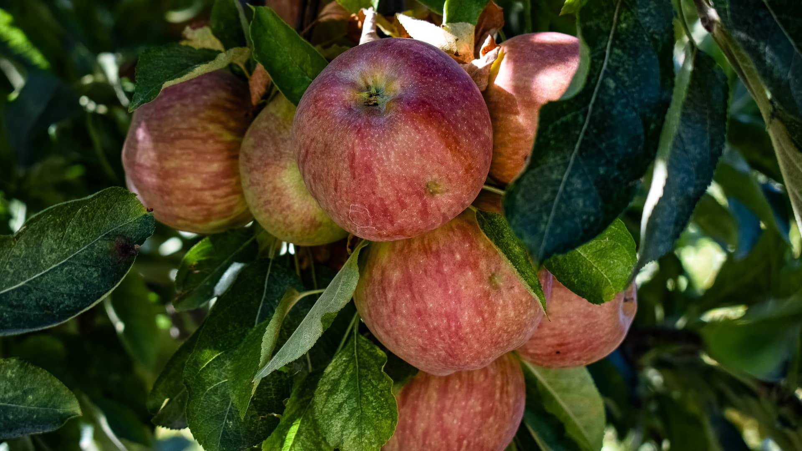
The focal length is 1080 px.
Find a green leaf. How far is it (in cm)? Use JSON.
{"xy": [685, 153], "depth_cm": 38.9}
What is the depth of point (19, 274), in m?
0.444
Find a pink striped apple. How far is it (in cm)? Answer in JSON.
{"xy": [392, 139], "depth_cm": 39.3}
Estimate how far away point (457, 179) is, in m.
0.399
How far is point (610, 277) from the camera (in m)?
0.425
